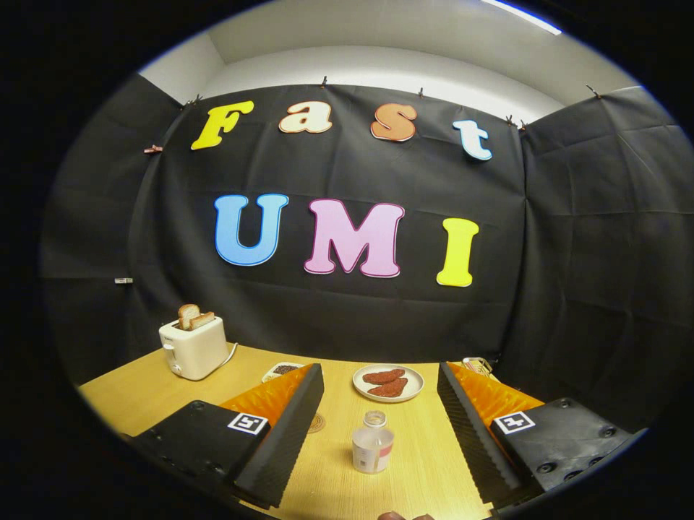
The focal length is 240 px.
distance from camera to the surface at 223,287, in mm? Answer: The surface at 223,287 sits about 843 mm away.
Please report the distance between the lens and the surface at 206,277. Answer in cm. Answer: Close to 84.4 cm.
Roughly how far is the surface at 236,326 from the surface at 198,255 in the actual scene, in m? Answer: 0.363 m or so.
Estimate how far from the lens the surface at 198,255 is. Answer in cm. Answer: 84.4 cm, roughly.
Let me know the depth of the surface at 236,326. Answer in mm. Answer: Approximately 840 mm.
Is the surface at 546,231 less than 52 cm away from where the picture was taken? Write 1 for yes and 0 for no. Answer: 0
